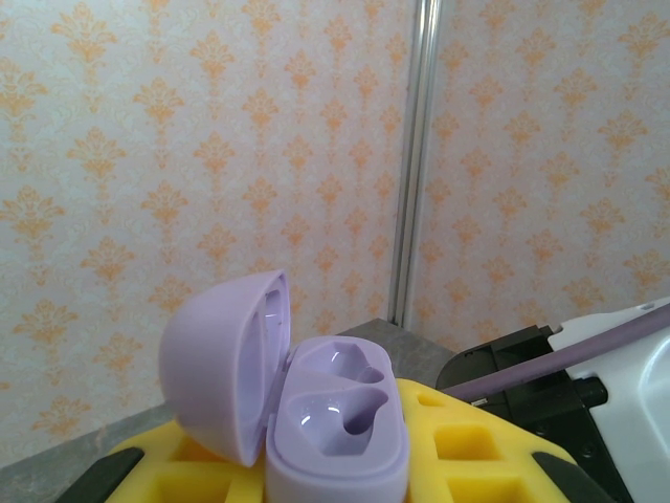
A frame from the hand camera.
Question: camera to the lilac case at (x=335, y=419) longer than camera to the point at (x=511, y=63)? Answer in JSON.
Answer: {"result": false}

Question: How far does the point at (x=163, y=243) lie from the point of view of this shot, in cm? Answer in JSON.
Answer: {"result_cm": 53.4}

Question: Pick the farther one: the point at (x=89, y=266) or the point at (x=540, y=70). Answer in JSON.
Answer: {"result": "point at (x=540, y=70)"}

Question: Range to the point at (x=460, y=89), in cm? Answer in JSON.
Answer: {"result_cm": 74.1}

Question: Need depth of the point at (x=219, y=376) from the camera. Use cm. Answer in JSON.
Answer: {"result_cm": 5.7}

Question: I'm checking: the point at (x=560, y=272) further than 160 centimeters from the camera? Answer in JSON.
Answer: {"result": false}

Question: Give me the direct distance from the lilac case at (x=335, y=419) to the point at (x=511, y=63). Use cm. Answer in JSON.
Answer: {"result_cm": 75.1}

